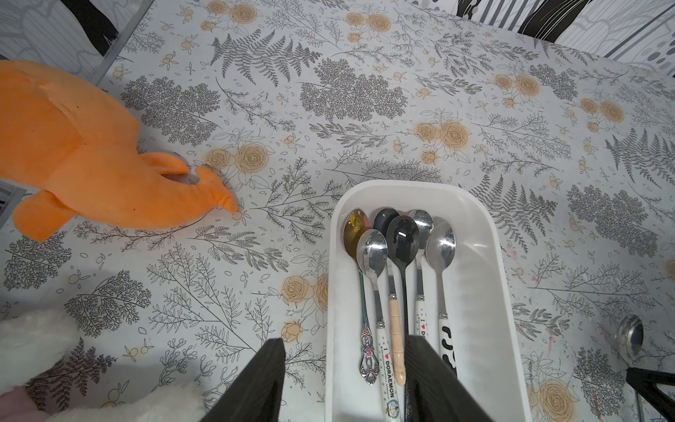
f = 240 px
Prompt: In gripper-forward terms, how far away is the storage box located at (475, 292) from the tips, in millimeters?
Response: 130 millimeters in the pointing direction.

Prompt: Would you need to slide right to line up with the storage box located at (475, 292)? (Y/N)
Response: Y

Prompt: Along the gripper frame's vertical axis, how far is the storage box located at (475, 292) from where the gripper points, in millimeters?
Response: It's 100 millimeters down.

